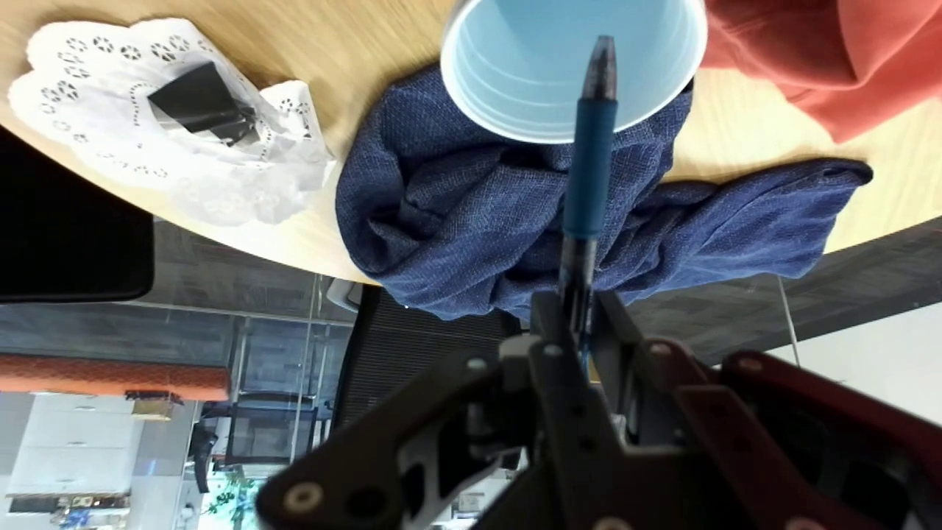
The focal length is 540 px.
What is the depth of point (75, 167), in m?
0.465
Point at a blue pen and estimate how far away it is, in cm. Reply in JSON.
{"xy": [590, 171], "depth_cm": 14.6}
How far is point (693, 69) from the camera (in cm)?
19.9
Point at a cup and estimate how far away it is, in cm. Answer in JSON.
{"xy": [518, 43], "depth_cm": 24.3}
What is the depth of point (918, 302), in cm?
307.2
